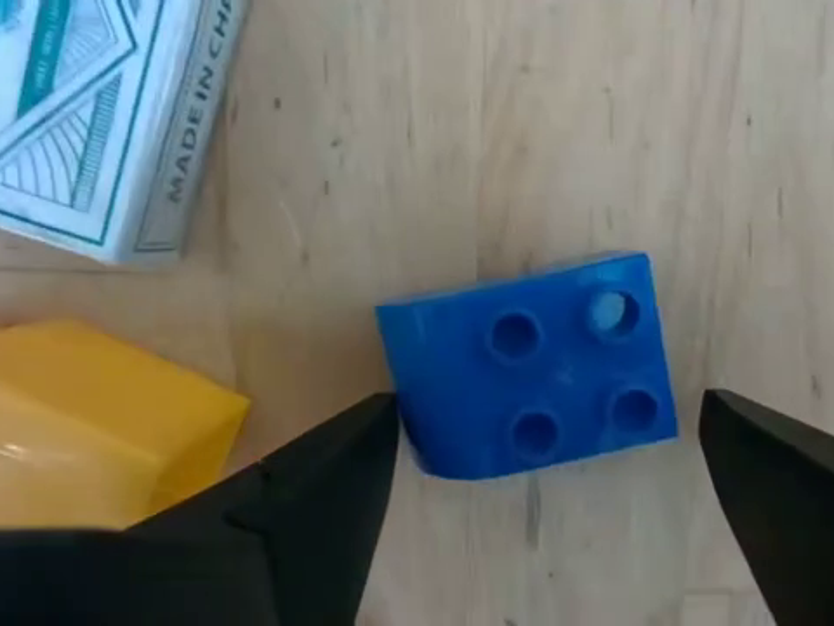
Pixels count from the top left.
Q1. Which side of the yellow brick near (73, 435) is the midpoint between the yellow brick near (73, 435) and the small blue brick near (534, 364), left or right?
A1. right

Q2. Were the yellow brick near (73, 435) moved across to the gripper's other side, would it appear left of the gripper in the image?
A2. no

